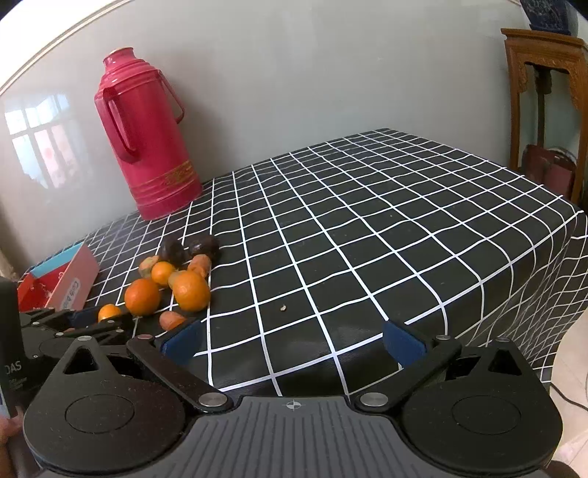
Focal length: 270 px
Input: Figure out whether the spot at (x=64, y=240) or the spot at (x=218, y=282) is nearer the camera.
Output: The spot at (x=218, y=282).
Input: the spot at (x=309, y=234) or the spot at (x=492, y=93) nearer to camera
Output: The spot at (x=309, y=234).
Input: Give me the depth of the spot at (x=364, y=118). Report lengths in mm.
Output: 629mm.
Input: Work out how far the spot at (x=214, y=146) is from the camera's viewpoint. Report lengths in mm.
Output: 581mm.
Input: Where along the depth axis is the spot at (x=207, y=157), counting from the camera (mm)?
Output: 589mm.
